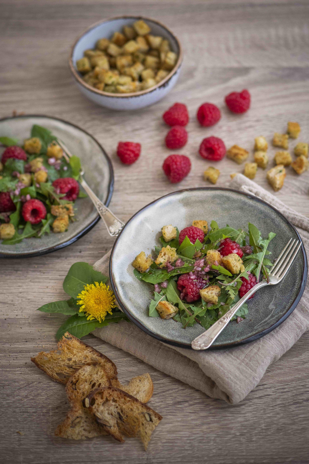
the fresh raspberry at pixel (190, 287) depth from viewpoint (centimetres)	48
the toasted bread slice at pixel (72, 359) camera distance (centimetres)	48
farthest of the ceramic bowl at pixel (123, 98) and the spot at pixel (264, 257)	ceramic bowl at pixel (123, 98)
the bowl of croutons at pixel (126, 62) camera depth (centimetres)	70
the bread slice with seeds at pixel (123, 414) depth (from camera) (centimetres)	46
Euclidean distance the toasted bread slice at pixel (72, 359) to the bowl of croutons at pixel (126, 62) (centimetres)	41
